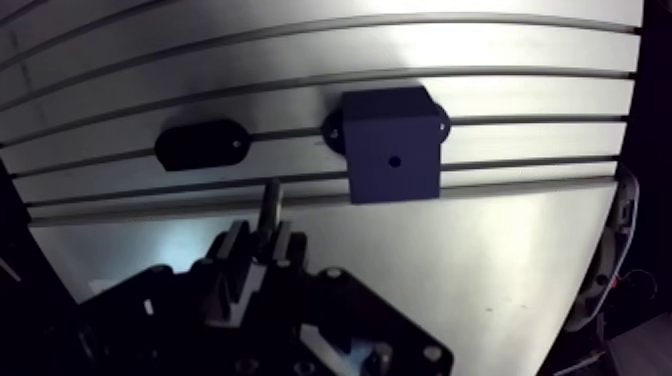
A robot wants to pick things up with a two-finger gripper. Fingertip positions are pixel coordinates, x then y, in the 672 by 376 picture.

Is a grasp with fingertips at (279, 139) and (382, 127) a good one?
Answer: No

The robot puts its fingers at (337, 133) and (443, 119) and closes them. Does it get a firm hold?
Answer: Yes

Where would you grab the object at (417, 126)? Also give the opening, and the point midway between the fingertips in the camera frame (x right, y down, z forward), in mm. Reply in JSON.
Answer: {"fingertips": [[338, 149], [442, 141]], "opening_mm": 90, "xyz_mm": [50, -45, 320]}

